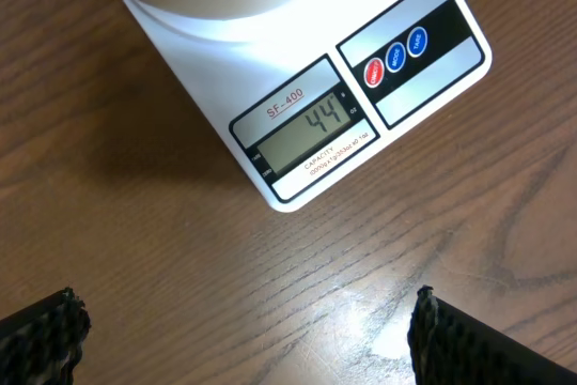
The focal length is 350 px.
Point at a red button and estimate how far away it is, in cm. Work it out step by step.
Position in the image: (374, 70)
Opposite edges: (374, 58), (374, 87)
Size in pixels = 87 − 58 = 29 px
Actual size ≈ 1.6 cm
Depth = focal length × actual size ÷ size in pixels = 350 × 1.6 ÷ 29 = 19.3 cm
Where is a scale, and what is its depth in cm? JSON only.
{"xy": [315, 76], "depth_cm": 19.0}
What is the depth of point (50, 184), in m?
0.216
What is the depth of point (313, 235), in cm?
21.5
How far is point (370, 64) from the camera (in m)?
0.191
